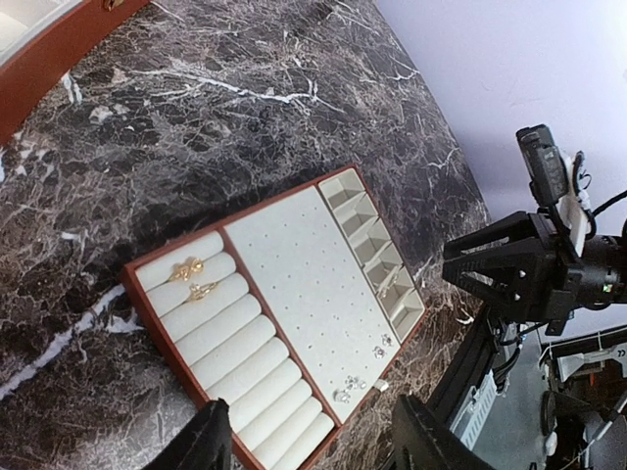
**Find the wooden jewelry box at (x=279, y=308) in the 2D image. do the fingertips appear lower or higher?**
lower

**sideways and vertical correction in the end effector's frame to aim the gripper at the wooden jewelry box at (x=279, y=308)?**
left: 0.7 inches, down: 1.2 inches

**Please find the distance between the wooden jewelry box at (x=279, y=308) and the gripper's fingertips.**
4.1 inches

